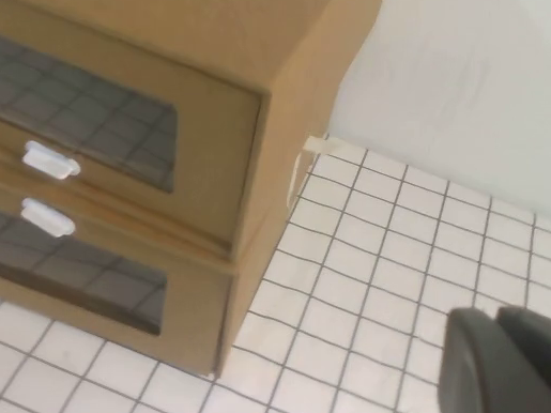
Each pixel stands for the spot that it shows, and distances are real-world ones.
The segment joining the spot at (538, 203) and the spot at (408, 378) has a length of 29 cm.
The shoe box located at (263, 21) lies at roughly 37 cm from the camera.
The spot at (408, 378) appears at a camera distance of 56 cm.
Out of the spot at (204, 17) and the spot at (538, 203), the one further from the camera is the spot at (538, 203).
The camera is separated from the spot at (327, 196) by 71 cm.
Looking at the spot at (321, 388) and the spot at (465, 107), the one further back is the spot at (465, 107).
